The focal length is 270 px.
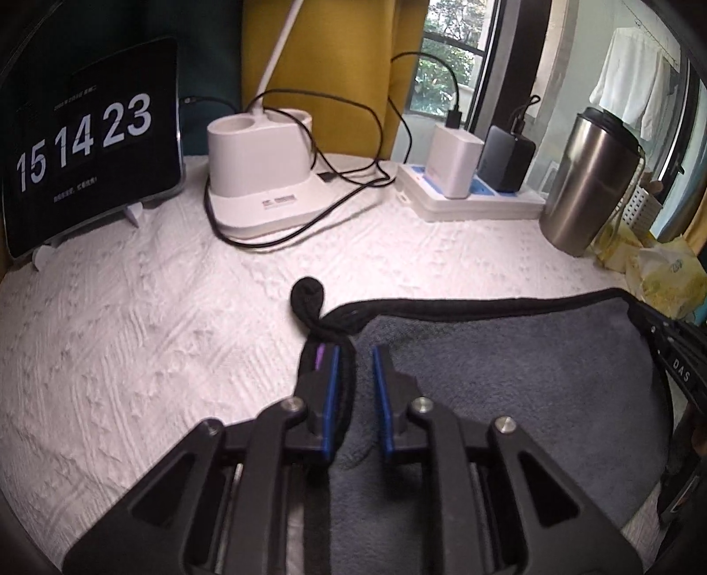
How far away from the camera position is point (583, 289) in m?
0.201

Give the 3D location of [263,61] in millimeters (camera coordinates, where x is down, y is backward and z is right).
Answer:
(-202, -172, -79)

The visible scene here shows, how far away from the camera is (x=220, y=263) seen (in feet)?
0.545

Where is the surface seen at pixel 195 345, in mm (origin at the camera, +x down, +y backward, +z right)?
(32, -126, -83)

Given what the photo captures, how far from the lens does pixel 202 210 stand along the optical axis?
0.202 meters

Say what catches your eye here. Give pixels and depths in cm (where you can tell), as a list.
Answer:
- tablet clock [89, 146]
- dark grey towel [507, 376]: 12.5 cm
- white textured table cover [154, 319]: 13.1 cm

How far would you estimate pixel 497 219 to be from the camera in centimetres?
25.6

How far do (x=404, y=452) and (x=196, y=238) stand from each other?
19.3 cm

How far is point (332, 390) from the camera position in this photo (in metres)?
0.088

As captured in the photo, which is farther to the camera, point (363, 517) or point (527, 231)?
point (527, 231)

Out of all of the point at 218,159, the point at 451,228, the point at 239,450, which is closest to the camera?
the point at 239,450

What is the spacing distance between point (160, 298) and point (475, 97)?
50.9 centimetres

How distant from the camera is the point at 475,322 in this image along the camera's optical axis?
0.487 ft

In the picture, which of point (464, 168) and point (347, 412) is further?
point (464, 168)

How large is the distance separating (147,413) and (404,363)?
0.440ft

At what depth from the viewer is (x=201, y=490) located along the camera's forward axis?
1.63 inches

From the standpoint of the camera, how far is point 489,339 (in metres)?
0.141

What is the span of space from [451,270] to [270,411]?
0.163m
